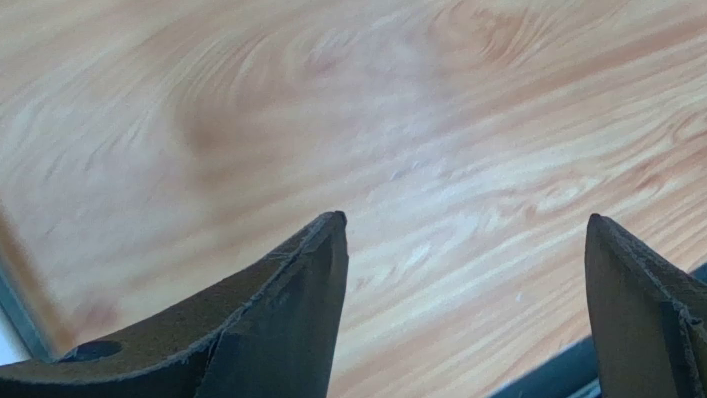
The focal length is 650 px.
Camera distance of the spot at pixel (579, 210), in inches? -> 12.2 in.
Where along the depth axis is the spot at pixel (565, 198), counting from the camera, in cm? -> 30.6 cm.
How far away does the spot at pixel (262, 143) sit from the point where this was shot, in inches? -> 10.6 in.
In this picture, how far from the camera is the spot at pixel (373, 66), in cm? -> 27.4 cm.
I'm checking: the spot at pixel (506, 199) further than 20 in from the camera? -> No.
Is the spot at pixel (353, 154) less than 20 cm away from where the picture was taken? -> No.
